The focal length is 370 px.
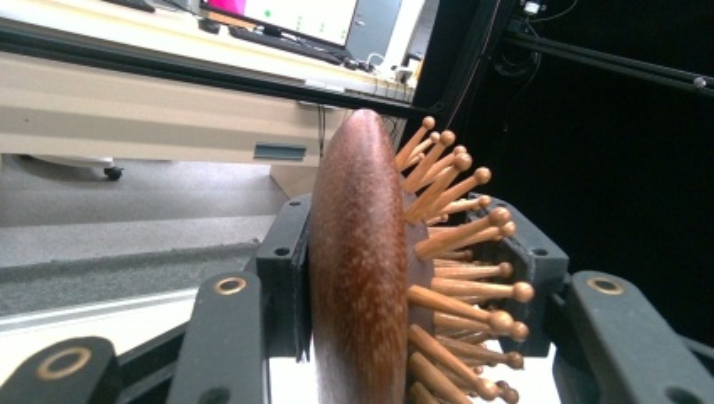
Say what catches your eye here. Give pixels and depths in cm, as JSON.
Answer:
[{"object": "monitor", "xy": [295, 17], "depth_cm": 148.9}, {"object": "brush", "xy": [357, 270], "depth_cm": 6.9}]

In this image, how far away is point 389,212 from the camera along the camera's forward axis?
0.243 ft

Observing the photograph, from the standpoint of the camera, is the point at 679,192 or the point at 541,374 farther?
the point at 679,192

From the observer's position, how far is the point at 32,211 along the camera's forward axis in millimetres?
1269

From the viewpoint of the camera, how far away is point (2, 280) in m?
1.009

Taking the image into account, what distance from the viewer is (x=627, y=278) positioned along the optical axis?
1.046m

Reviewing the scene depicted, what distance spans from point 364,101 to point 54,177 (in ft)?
4.310

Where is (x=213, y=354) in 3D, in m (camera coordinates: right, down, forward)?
(-0.023, 0.025, 0.058)

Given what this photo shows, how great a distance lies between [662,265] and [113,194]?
1898 mm

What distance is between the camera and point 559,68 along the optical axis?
1.167 m

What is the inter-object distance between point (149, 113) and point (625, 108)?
4.600ft

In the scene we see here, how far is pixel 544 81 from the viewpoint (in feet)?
3.997

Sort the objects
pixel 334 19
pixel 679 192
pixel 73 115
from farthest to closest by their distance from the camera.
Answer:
pixel 334 19 > pixel 73 115 > pixel 679 192

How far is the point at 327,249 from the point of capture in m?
0.076

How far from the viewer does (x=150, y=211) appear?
1.464 m

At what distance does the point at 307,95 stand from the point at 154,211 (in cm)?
88.9

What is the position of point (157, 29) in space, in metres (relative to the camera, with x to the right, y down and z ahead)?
(-0.556, -0.480, 1.008)
